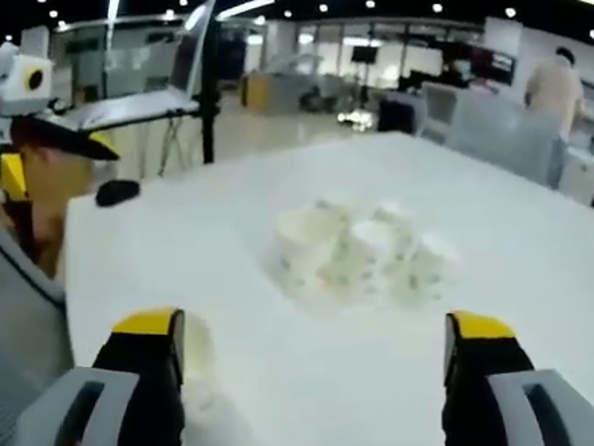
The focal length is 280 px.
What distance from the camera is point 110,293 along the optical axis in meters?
0.285

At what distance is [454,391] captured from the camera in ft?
0.236

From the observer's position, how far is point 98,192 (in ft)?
1.489

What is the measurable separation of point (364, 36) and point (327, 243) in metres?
5.930

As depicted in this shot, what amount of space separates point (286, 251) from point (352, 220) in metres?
0.084

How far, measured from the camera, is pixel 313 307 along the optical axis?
308mm

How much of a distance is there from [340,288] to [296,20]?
6100 mm

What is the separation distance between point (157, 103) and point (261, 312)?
22.03 inches

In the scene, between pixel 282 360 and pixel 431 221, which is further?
pixel 431 221

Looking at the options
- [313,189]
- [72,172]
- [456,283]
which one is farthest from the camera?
[72,172]

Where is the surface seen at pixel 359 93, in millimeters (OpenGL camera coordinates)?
(1170, 2434, -4863)

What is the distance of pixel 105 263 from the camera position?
1.077 ft

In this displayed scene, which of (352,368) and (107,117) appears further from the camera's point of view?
(107,117)

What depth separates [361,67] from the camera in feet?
15.348

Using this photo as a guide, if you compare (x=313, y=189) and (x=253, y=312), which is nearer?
(x=253, y=312)

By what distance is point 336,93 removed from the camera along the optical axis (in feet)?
16.415

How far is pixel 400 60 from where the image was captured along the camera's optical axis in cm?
462.7

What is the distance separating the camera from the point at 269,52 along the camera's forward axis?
5.025 meters

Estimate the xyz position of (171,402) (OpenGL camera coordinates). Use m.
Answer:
(-0.039, -0.056, -0.068)

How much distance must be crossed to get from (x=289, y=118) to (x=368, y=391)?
5.101 m

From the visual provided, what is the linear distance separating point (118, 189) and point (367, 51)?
15.304 feet

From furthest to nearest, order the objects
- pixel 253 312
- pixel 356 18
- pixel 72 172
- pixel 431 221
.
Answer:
pixel 356 18
pixel 72 172
pixel 431 221
pixel 253 312

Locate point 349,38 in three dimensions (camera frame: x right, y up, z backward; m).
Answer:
(1.051, 3.722, -4.801)
